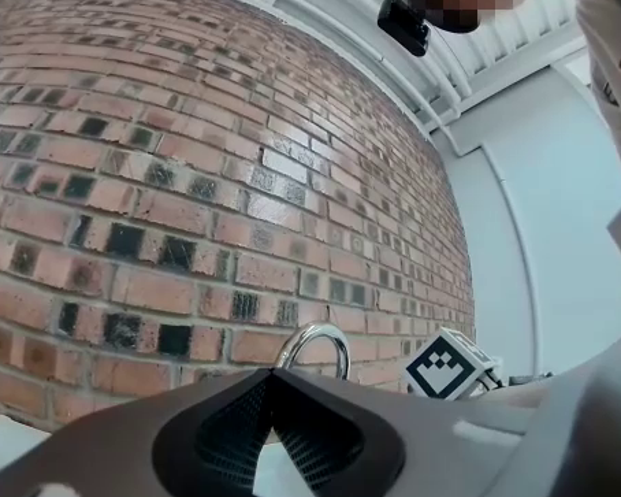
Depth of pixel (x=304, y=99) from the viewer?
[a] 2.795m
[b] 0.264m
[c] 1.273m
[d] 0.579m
d

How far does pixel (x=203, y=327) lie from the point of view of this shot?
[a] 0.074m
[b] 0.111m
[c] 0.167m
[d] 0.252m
d

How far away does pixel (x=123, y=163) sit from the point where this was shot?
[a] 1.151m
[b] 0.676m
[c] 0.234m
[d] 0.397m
c

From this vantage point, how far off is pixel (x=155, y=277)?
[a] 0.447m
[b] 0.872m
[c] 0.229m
c

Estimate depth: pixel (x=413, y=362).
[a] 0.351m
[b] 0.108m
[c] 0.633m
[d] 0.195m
d

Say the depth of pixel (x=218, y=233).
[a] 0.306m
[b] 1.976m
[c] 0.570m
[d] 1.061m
a

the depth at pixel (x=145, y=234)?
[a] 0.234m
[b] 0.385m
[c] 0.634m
a

